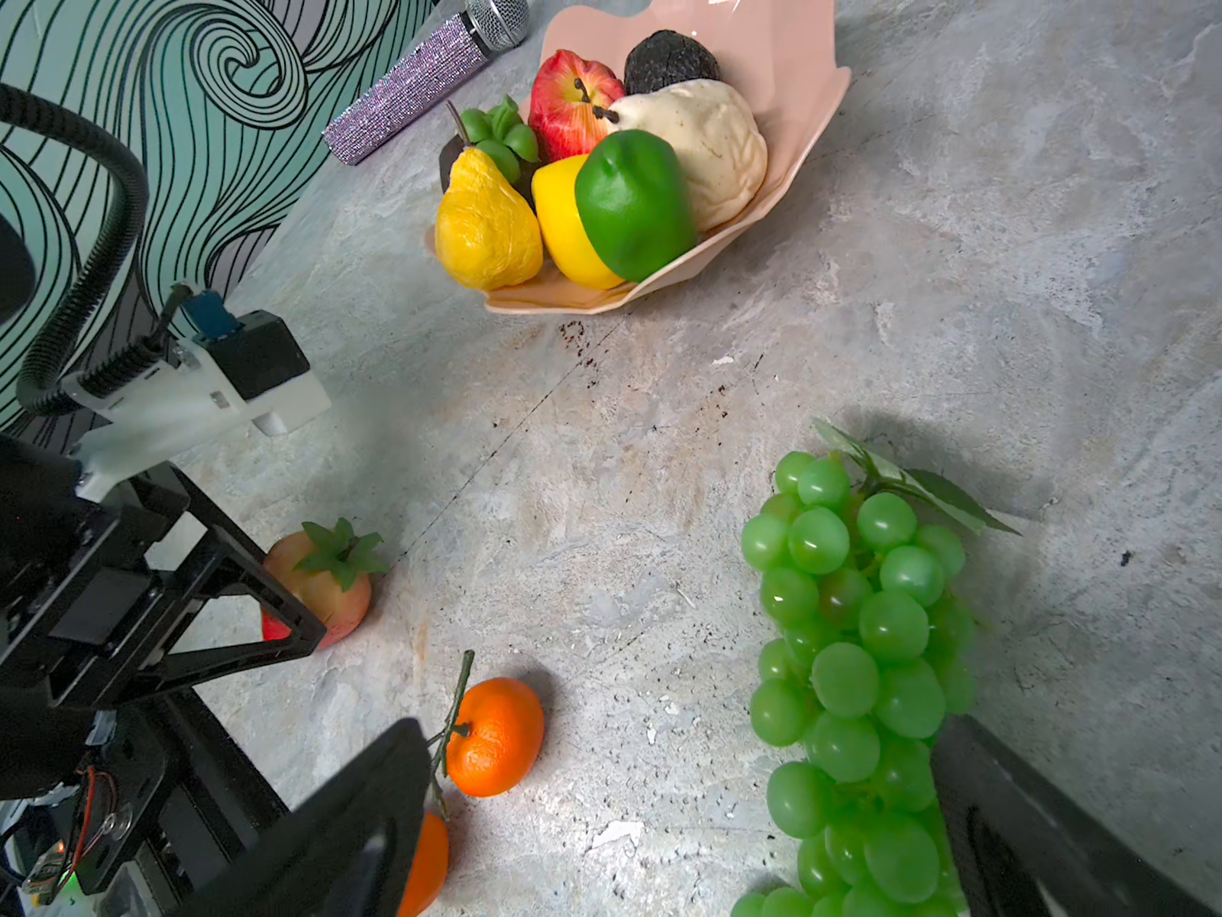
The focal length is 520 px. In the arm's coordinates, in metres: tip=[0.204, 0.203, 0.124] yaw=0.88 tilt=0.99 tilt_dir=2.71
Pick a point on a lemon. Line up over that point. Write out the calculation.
Lemon: pixel (554, 183)
Spot straight below the gripper: (767, 741)
Offset right in the image ≈ -0.081 m
Offset up in the image ≈ 0.235 m
Image right, in the arm's axes = (cos(yaw), sin(yaw)) = (cos(0.88), sin(0.88)) = (0.637, 0.771)
Image up, in the arm's axes = (-sin(yaw), cos(yaw)) = (-0.771, 0.637)
Move = offset right × image right + offset up × image up = -0.081 × (0.637, 0.771) + 0.235 × (-0.771, 0.637) = (-0.233, 0.087) m
Target = tip + move = (0.204, 0.203) + (-0.233, 0.087) = (-0.029, 0.290) m
Distance to move = √((-0.233)² + 0.087²) = 0.249 m
Already lined up (within 0.02 m)? 0.249 ≥ 0.02, so no
